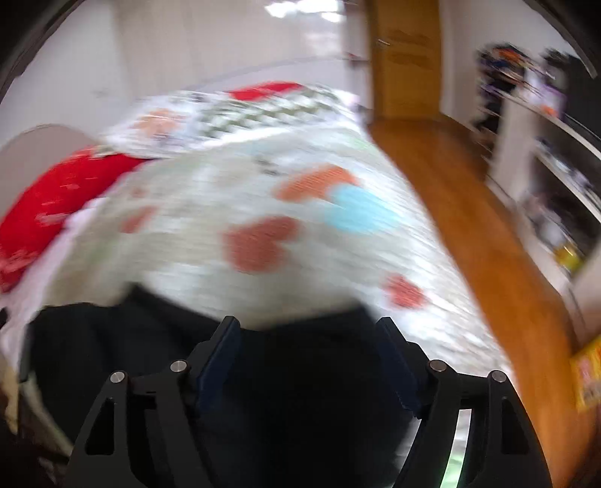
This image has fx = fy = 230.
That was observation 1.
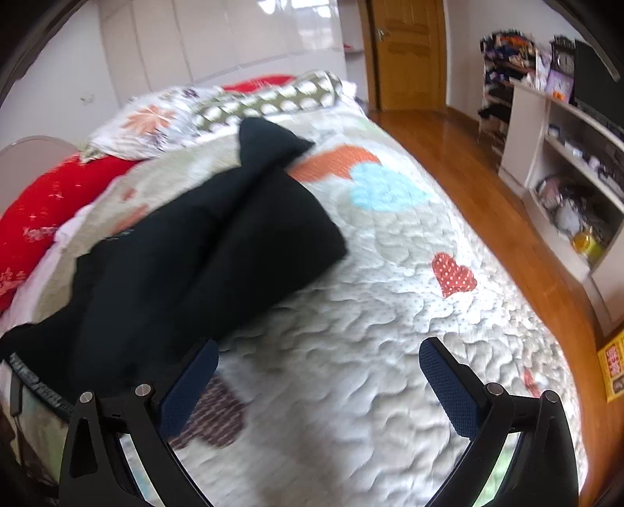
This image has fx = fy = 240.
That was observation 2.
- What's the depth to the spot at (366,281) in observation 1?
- 211 millimeters
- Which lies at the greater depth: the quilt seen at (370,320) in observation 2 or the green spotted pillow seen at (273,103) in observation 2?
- The green spotted pillow
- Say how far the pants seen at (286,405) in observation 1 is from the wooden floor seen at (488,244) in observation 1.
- 1190 millimeters
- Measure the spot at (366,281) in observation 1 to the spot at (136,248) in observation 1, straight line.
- 340 millimeters
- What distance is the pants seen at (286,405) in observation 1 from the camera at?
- 142 millimeters
